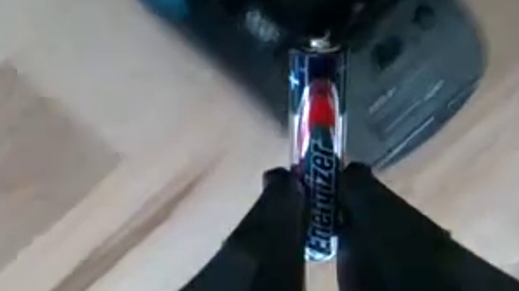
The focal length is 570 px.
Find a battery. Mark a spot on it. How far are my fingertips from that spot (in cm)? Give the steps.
Where the fingertips would meet: at (320, 202), depth ≈ 10.9 cm
Battery: at (320, 59), depth ≈ 9.8 cm
Ahead = object depth - fingertip depth = 9.8 - 10.9 = -1.1 cm
Right of the fingertips ≈ -0.1 cm
Down from the fingertips ≈ -2.7 cm
Total distance = sqrt(ahead^2 + right^2 + down^2) = sqrt((-1.1)^2 + (-0.1)^2 + (-2.7)^2) = 2.9 cm
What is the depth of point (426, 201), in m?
0.20
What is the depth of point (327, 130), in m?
0.10
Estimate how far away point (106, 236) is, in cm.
17.1
